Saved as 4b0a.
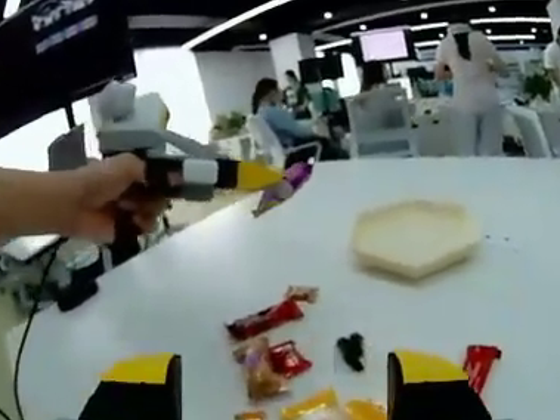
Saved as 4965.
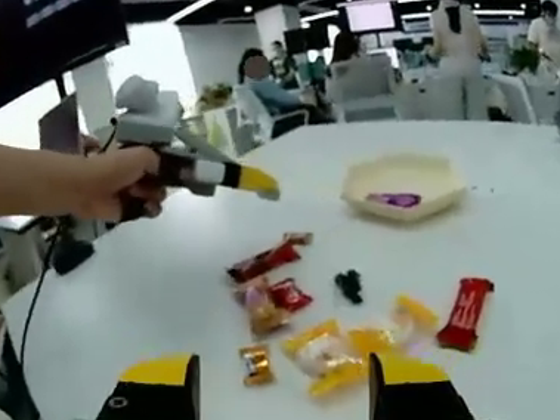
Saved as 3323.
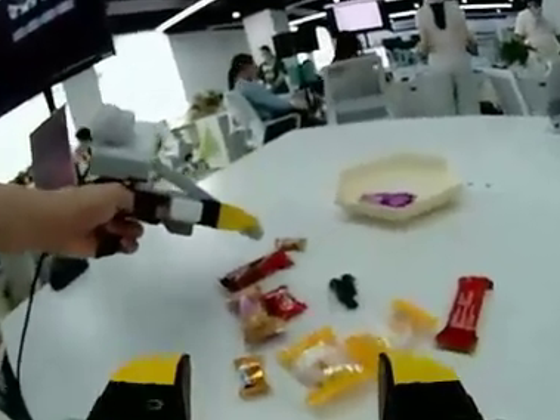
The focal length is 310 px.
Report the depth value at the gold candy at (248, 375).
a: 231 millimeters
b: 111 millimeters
a
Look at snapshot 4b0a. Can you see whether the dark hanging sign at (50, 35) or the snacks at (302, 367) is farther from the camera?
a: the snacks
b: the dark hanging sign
b
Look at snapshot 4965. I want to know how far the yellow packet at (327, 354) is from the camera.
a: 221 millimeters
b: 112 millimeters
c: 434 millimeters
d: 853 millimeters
a
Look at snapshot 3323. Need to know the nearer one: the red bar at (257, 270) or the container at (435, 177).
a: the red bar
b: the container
a
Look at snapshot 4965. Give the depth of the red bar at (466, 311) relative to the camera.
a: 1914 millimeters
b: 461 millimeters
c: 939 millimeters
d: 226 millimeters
d
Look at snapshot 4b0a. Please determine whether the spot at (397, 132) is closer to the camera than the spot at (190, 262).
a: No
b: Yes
a
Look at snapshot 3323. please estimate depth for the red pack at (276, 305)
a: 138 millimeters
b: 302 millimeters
b
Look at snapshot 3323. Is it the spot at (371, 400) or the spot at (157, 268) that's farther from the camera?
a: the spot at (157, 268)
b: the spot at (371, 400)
a
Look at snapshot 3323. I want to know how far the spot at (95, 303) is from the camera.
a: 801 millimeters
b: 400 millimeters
b
